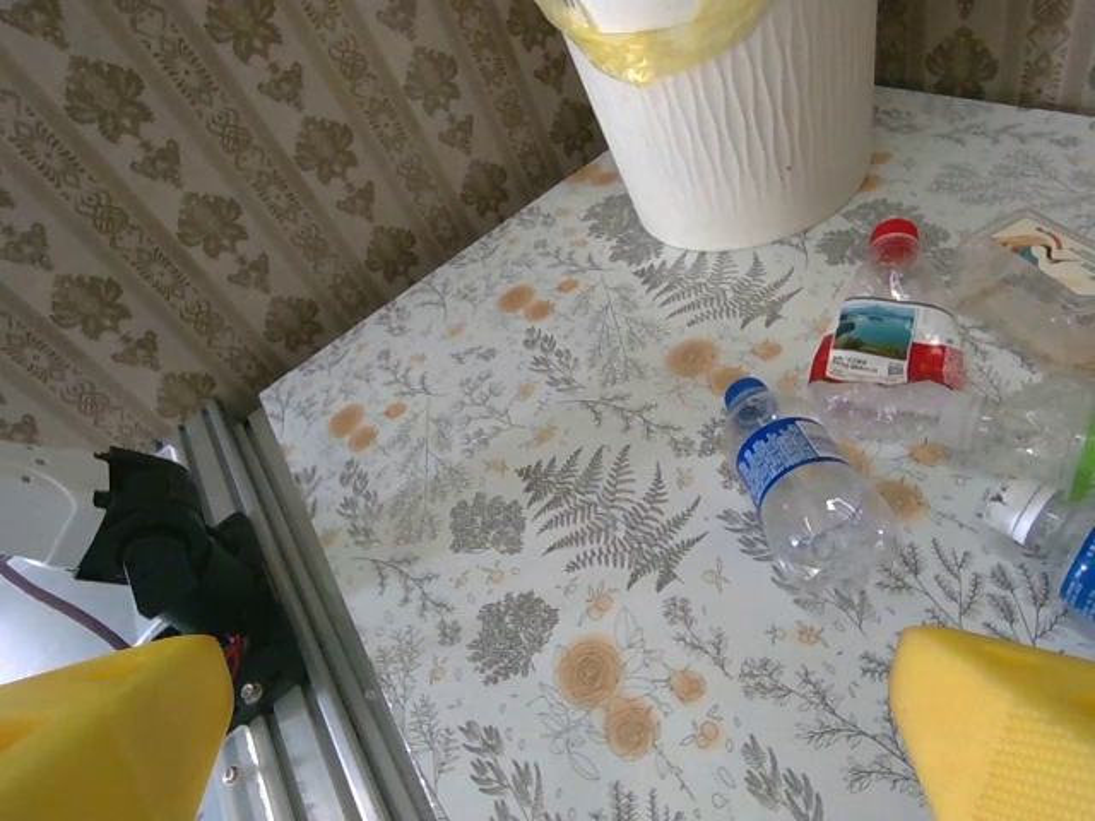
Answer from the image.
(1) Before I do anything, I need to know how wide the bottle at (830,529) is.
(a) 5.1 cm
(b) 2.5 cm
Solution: a
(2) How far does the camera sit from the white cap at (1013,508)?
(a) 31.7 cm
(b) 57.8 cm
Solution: a
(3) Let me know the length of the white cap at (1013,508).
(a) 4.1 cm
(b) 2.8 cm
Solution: b
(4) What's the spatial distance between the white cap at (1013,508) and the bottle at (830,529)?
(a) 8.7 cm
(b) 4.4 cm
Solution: a
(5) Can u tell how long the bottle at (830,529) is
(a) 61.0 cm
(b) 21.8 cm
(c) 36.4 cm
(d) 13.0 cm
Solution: d
